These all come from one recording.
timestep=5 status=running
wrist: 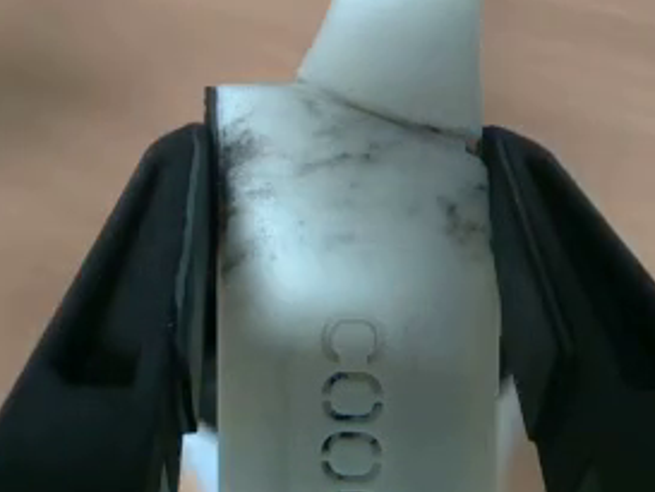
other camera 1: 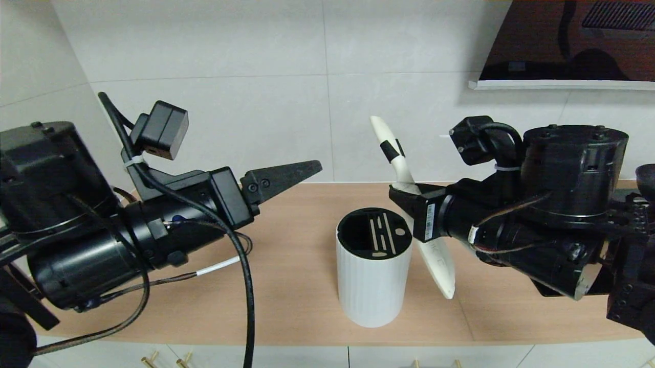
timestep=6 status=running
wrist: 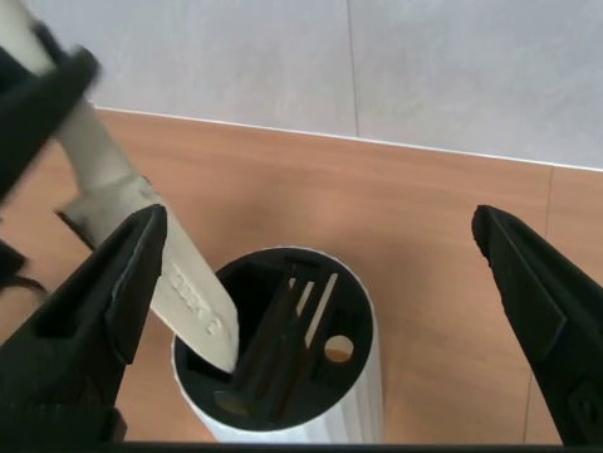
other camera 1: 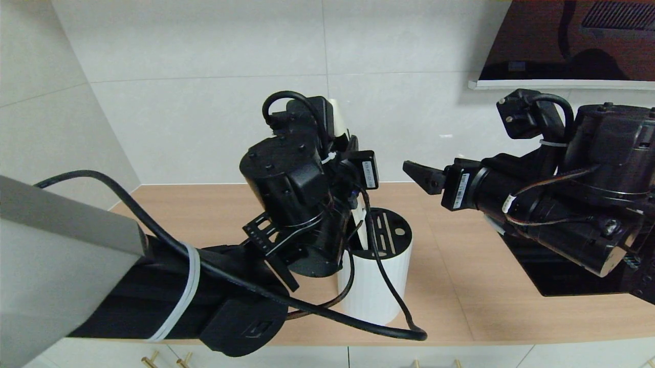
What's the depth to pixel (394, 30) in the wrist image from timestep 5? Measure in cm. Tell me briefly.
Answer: I'd estimate 14.1 cm.
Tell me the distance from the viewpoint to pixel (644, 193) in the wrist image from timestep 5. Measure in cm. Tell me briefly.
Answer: Maybe 53.9 cm.
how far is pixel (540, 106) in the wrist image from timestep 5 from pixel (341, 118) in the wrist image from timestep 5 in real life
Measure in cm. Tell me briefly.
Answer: It's about 48.4 cm.
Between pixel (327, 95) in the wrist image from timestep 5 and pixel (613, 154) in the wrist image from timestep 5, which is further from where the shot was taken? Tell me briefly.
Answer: Pixel (613, 154) in the wrist image from timestep 5 is deeper.
